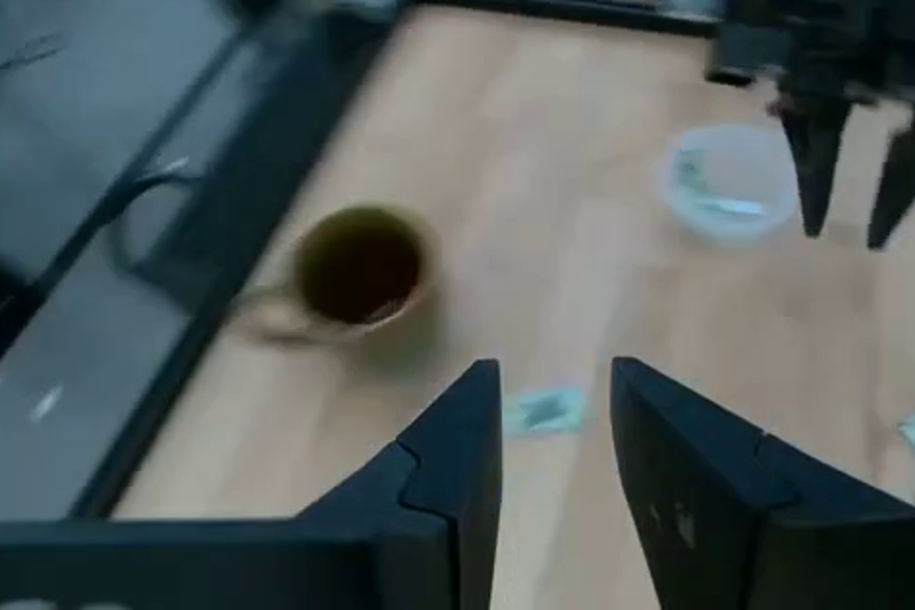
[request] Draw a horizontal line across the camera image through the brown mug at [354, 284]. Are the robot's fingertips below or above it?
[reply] Below
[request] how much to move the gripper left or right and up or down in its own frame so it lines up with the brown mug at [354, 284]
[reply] Left: 114 mm / down: 113 mm
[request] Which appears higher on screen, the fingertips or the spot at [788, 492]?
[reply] The fingertips
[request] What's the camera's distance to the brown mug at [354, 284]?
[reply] Approximately 462 mm
